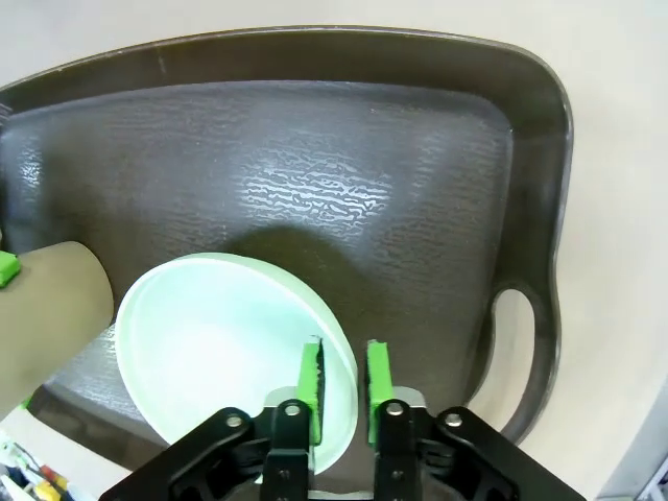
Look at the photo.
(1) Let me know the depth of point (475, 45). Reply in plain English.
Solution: Around 0.121 m.
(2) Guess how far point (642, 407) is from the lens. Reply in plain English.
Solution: The camera is 0.177 m from point (642, 407).
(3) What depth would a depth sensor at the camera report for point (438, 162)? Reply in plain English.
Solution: 0.159 m.
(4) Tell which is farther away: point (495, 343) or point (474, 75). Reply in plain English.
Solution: Point (495, 343), it's more distant.
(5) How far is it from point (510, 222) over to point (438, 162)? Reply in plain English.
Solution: It's about 0.043 m.
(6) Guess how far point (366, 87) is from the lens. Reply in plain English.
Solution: The depth is 0.155 m.
